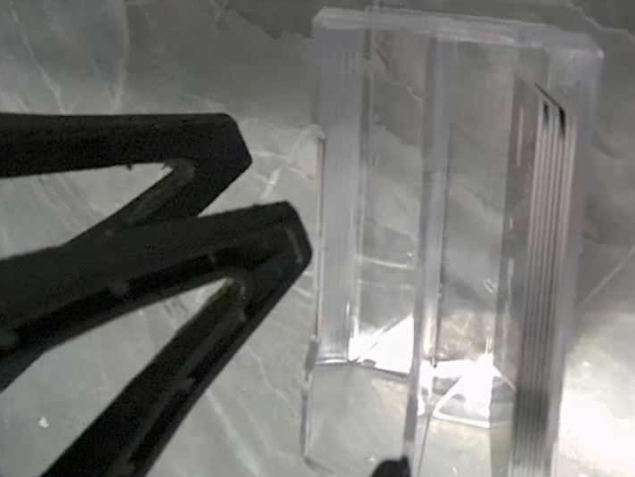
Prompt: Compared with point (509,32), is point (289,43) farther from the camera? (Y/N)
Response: Y

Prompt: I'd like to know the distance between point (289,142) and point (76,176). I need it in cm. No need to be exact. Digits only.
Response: 10

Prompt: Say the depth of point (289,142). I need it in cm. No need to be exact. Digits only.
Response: 20

